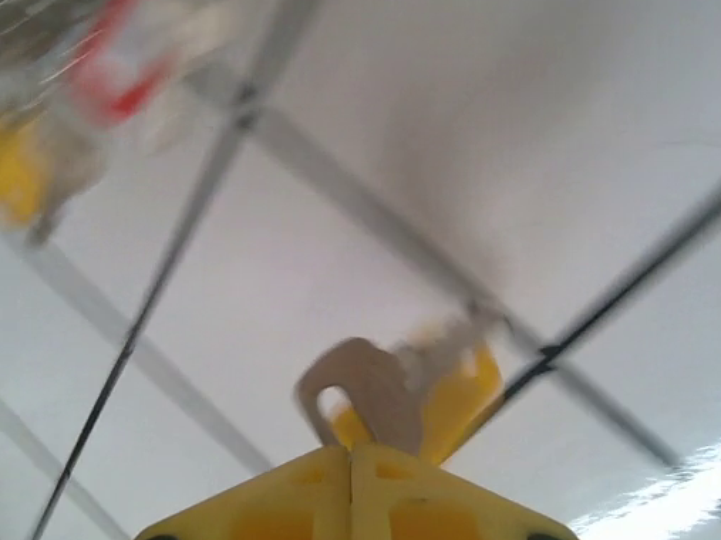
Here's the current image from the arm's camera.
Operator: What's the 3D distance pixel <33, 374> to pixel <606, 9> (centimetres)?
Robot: Around 24 centimetres, point to point.
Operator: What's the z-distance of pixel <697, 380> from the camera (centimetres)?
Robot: 13 centimetres, roughly.
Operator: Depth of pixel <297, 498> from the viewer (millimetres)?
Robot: Approximately 72 millimetres.
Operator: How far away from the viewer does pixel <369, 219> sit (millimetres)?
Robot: It's about 145 millimetres away.
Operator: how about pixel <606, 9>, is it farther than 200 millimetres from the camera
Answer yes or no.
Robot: no
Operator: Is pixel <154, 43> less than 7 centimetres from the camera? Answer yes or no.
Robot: no
